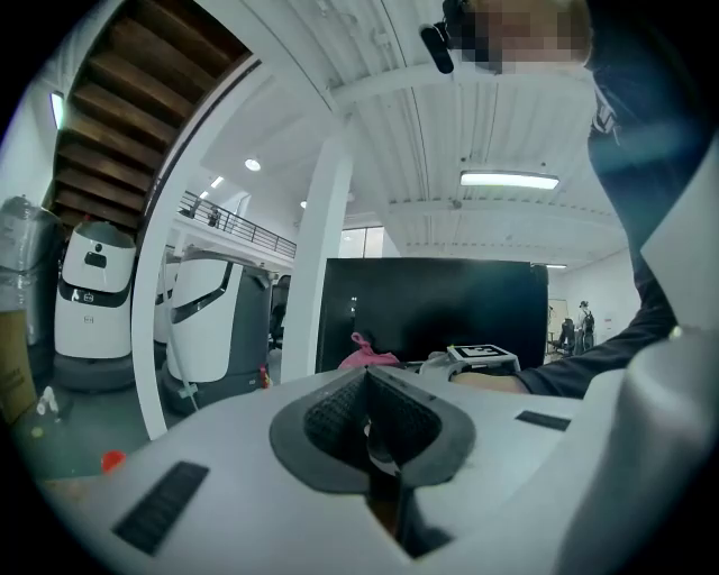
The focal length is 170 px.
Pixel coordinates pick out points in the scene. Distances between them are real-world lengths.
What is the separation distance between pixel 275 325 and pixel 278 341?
27.4cm

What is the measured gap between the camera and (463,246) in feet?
13.322

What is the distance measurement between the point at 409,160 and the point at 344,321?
91.84 inches

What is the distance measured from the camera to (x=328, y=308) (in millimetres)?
309

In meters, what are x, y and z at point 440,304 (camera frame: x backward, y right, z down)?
(-0.244, 0.120, 0.033)

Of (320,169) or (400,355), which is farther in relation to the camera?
(320,169)

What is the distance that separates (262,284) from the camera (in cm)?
117.8

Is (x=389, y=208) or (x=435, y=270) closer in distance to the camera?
(x=435, y=270)

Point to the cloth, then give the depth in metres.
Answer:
(365, 353), 0.267 metres

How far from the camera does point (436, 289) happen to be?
249 mm

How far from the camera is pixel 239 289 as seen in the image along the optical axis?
3.388 ft

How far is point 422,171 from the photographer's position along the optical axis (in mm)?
1983

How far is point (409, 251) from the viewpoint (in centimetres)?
461.1

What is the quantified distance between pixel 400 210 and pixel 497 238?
2572mm

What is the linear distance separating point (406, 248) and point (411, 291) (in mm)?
4594

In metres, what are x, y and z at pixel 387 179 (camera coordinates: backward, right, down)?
(-2.255, 0.367, -1.534)

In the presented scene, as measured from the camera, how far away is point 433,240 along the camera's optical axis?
160.85 inches

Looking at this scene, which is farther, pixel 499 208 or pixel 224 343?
pixel 499 208

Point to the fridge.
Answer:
[439,310]
